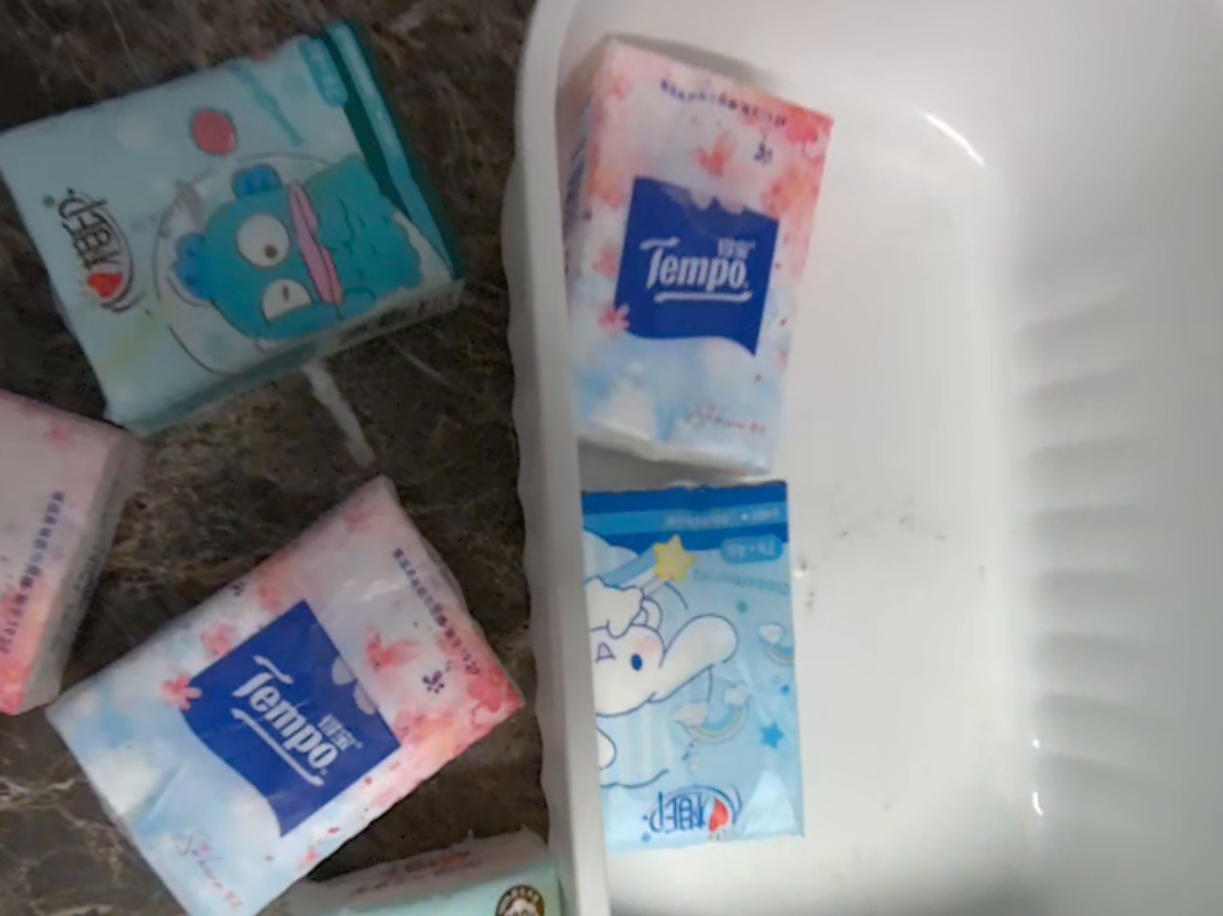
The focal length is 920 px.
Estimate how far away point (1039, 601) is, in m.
0.245
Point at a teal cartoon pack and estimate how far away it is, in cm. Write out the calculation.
Pixel: (239, 226)
Endpoints: (55, 291), (405, 143)
Size in the image = sqrt((405 - 55)**2 + (291 - 143)**2) = 380 px
Physical size ~ 6.9 cm
Distance from the camera = focal length * physical size / size in the image = 920 * 6.9 / 380 = 16.7 cm
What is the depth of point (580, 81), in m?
0.187
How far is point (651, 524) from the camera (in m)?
0.190
